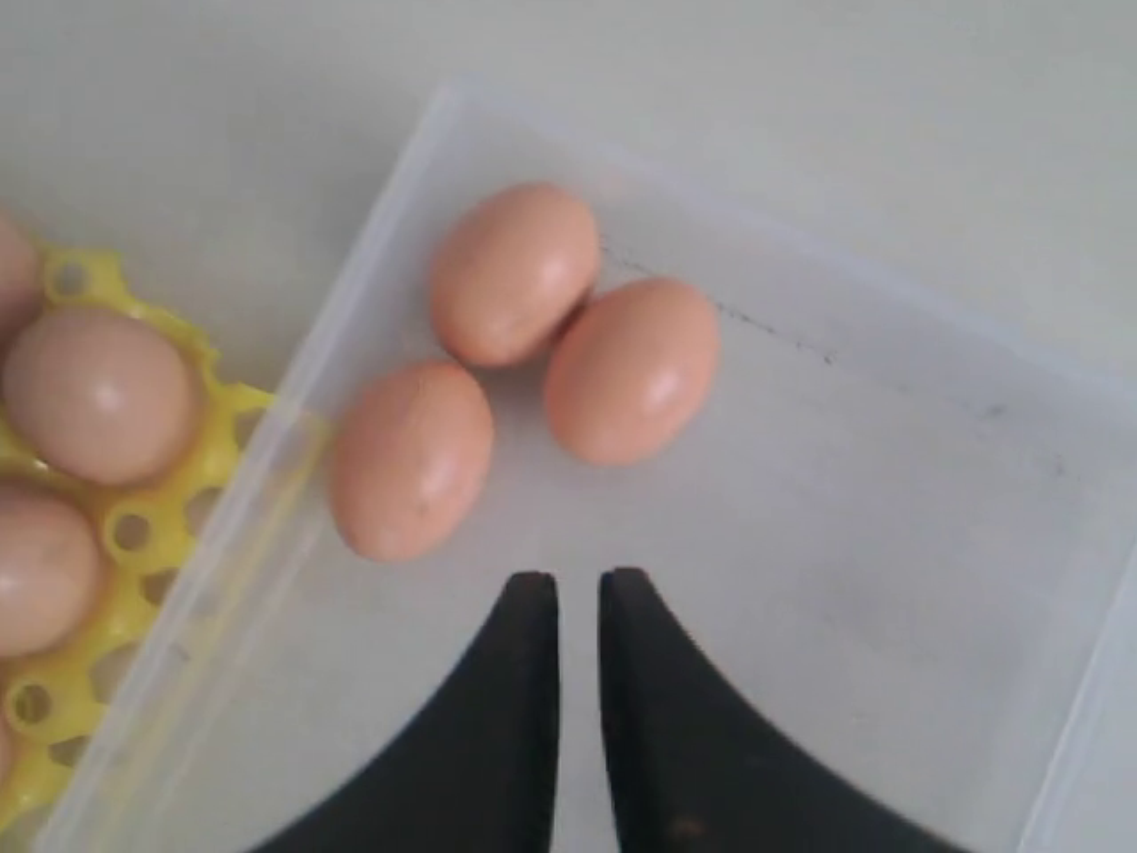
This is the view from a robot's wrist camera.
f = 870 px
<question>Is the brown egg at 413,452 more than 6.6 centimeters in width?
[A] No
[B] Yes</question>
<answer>A</answer>
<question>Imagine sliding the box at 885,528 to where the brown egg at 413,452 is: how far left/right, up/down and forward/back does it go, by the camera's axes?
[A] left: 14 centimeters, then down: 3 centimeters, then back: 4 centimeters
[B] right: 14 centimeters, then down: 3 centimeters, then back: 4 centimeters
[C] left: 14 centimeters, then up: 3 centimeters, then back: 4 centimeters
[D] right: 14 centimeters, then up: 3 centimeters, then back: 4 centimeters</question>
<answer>C</answer>
